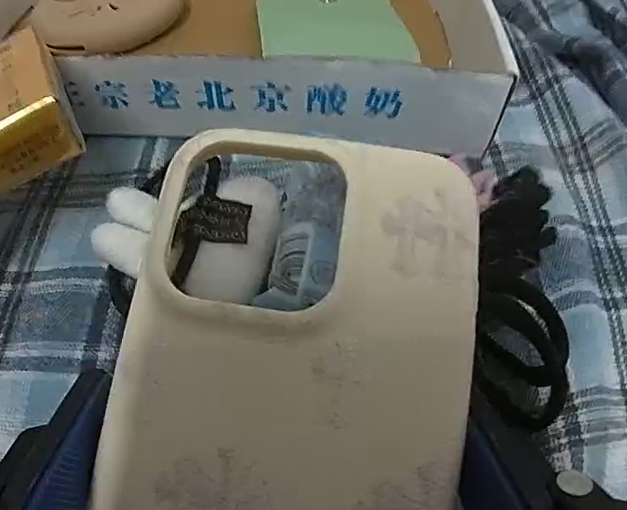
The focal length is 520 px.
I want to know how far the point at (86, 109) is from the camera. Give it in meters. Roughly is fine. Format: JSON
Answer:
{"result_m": 0.17}
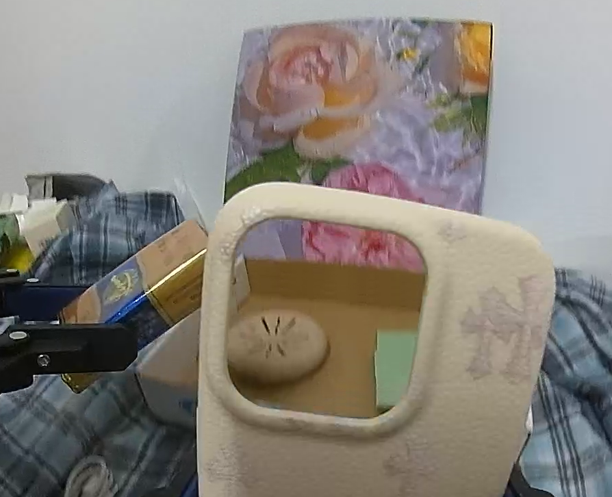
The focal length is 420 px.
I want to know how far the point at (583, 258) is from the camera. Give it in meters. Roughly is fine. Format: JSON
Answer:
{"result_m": 0.47}
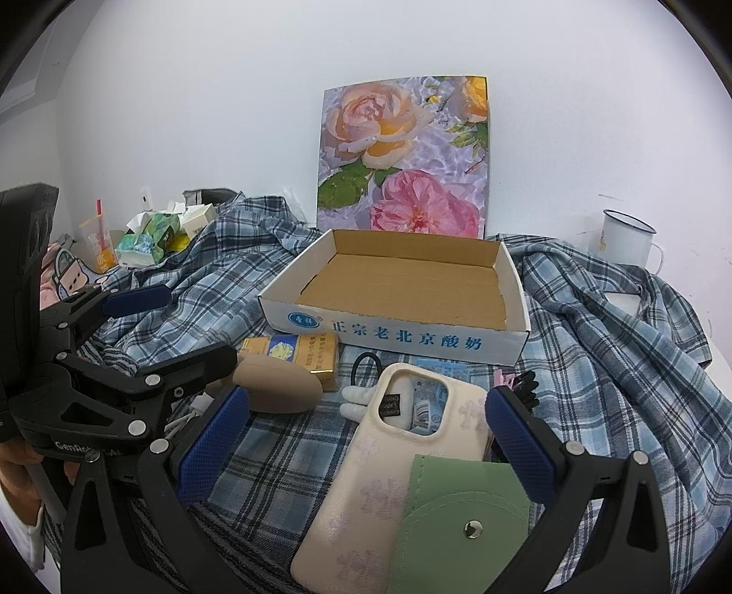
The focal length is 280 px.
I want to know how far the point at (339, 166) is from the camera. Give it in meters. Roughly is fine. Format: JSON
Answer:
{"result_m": 0.46}
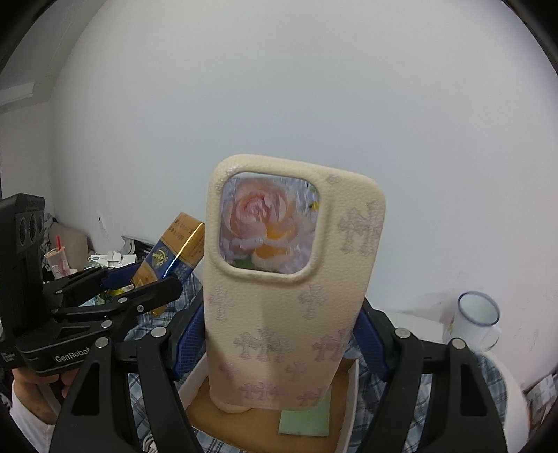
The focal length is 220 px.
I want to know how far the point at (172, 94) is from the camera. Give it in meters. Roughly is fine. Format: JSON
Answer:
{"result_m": 0.44}
